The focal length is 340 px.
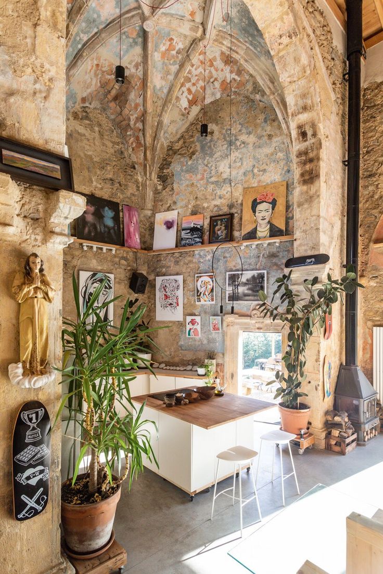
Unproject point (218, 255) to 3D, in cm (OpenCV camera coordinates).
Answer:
(51, -60, 638)

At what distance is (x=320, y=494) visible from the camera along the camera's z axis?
232 centimetres

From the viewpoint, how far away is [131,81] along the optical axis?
6391mm

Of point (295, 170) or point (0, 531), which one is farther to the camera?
point (295, 170)

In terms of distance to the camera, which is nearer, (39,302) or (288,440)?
(39,302)

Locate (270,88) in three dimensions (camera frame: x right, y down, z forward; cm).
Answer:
(128, -322, 543)

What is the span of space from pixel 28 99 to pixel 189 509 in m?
3.62

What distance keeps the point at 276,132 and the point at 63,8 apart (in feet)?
14.3

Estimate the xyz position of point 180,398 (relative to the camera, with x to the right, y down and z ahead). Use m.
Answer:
(-0.13, 1.31, 3.92)

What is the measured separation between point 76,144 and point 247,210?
341 centimetres

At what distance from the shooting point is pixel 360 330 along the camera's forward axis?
19.2 feet

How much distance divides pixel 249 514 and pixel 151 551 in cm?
96

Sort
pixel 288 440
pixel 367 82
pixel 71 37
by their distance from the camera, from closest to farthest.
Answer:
1. pixel 288 440
2. pixel 71 37
3. pixel 367 82

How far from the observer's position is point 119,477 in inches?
97.0

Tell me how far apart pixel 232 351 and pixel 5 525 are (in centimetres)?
455

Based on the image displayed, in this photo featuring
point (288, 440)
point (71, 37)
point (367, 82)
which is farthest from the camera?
point (367, 82)

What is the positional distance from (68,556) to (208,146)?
21.2 feet

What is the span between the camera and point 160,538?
9.14 feet

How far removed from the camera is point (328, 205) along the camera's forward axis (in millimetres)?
4930

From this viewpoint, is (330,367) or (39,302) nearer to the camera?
(39,302)

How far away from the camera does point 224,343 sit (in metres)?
6.18

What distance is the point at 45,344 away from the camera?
79.5 inches

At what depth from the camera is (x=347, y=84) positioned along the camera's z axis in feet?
18.0
